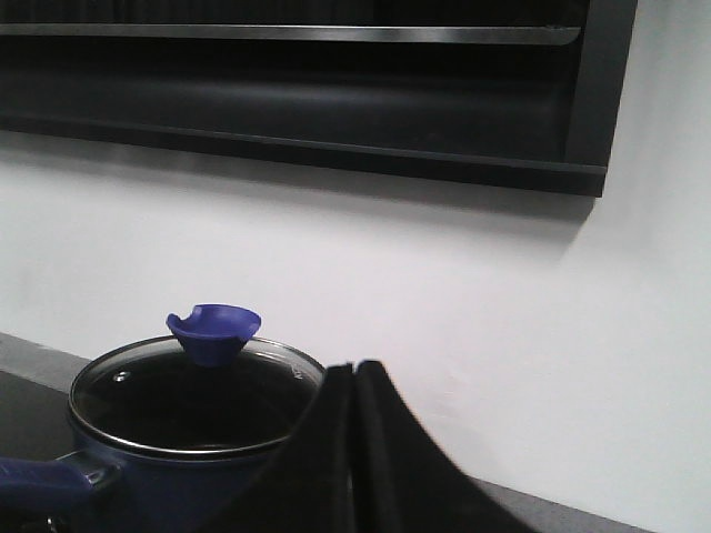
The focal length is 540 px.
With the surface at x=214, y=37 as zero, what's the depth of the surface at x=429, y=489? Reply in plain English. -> Estimated -50.0 centimeters.
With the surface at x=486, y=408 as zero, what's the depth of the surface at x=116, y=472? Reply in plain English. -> Estimated -26.4 centimeters.
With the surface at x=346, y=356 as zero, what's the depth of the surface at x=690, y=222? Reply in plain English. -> Estimated -14.3 centimeters.
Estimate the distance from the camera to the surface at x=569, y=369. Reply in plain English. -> Close to 53.3 centimeters.
